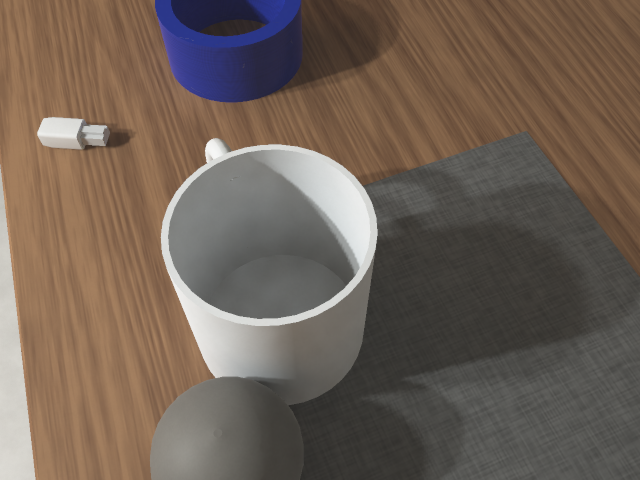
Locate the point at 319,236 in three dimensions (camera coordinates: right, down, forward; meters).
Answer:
(0.000, -0.002, 0.341)

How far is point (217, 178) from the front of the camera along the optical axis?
0.962ft

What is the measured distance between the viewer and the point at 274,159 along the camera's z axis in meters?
0.296

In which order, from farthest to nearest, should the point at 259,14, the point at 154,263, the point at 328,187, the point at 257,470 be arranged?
1. the point at 259,14
2. the point at 154,263
3. the point at 328,187
4. the point at 257,470

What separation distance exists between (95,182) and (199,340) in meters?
0.160

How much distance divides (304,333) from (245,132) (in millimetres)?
206

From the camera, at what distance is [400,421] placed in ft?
1.055

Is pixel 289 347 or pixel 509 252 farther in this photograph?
pixel 509 252

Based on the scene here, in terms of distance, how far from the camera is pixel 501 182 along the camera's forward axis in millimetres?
402

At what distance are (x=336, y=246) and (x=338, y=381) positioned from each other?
70 mm

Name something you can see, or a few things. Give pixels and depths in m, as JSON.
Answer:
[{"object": "ball", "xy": [227, 434], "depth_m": 0.252}]

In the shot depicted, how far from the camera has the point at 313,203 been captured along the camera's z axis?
0.319 m

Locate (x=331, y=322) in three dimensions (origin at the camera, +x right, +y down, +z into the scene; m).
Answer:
(0.005, 0.034, 0.260)

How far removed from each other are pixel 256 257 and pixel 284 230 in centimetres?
3.0

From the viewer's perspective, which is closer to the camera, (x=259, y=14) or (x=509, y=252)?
(x=509, y=252)

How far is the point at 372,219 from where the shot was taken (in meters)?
0.269

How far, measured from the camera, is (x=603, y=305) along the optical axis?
0.356 metres

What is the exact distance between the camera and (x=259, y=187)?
312 millimetres
